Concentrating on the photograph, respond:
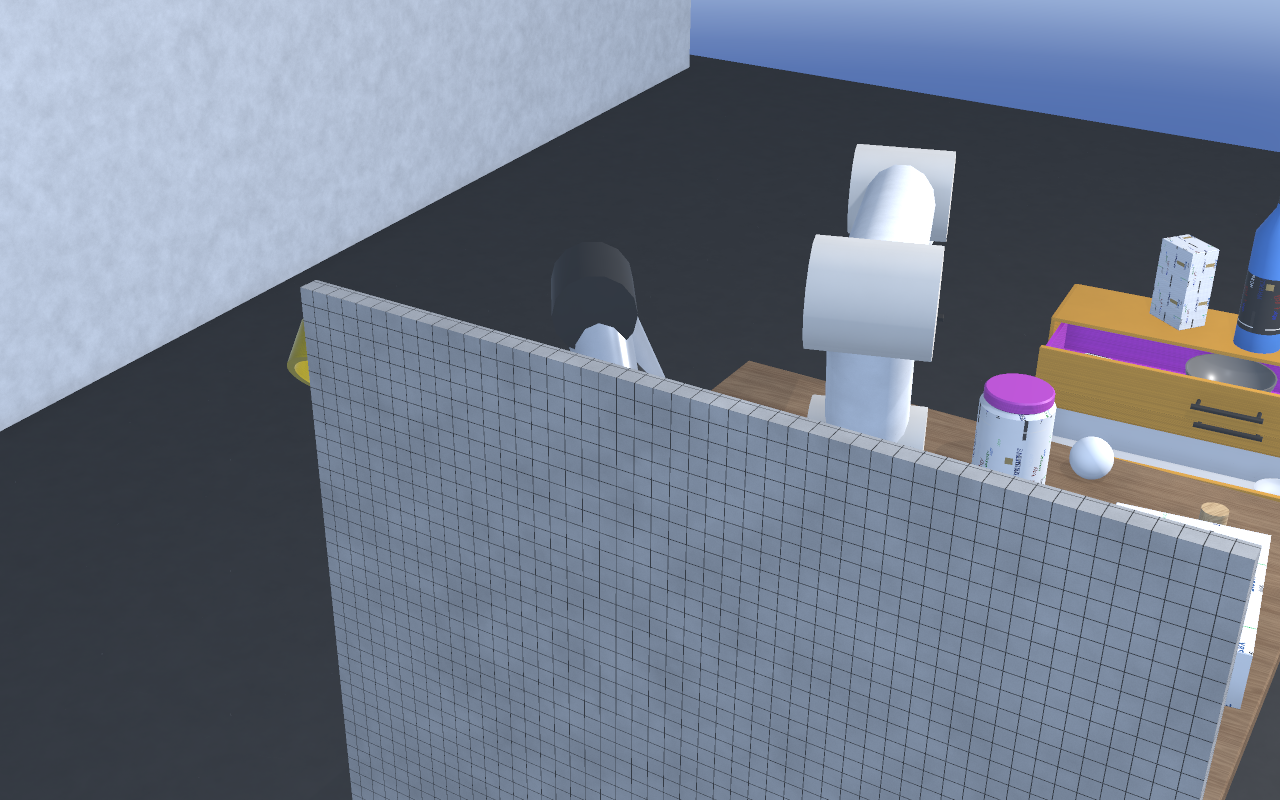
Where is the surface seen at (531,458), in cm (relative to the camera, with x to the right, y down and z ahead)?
(-9.0, 4.8, 125.8)

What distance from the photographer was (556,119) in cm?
573.8

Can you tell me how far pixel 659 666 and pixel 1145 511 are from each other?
679 millimetres

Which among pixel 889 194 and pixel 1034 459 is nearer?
pixel 889 194

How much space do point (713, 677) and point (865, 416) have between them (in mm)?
352

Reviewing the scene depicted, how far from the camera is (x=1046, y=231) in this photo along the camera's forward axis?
4938mm

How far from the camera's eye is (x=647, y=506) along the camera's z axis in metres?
1.21

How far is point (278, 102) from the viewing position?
432.0 centimetres

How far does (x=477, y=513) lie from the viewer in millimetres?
1319

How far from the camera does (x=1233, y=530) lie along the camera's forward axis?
1.64 metres

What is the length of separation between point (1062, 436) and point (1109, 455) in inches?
58.36

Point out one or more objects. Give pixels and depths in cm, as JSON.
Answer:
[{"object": "jar", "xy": [1015, 426], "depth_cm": 177.1}]

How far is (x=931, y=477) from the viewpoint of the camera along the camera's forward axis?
105.9 centimetres

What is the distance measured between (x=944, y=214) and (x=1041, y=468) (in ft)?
1.06

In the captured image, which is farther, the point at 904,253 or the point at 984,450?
the point at 984,450

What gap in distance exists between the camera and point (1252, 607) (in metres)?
1.52

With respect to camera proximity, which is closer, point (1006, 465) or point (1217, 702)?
point (1217, 702)

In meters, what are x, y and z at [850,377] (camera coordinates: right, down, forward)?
(0.200, -0.021, 1.450)
